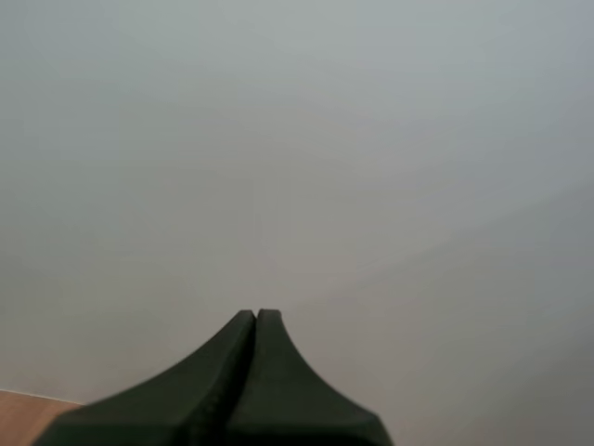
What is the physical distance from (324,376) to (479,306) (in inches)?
8.99

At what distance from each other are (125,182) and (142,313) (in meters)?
0.19

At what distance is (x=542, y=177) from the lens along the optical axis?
34.7 cm

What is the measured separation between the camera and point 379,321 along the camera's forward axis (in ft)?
1.47

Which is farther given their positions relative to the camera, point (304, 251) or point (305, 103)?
point (304, 251)

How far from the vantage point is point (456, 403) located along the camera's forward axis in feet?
1.64

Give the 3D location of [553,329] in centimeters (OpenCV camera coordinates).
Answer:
(30.0, 12.1, 42.0)

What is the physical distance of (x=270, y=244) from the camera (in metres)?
0.42

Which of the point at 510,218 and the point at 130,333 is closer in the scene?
the point at 510,218

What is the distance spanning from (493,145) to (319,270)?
0.731 feet

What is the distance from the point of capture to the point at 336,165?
0.36 metres

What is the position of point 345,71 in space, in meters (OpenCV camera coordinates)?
(0.042, -0.141, 0.324)

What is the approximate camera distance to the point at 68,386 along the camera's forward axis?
62.1 cm

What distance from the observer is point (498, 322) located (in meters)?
0.42

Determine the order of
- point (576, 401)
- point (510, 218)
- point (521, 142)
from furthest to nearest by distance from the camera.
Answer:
point (576, 401) → point (510, 218) → point (521, 142)

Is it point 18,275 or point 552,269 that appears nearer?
point 552,269

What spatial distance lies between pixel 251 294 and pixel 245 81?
0.818ft

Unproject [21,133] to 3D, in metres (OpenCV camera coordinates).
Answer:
(-0.302, -0.102, 0.387)

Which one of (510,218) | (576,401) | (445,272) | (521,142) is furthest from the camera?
(576,401)

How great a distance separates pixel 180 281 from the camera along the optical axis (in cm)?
45.6

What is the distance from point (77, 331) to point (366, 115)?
505 millimetres

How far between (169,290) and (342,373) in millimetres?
262

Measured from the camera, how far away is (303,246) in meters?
0.41
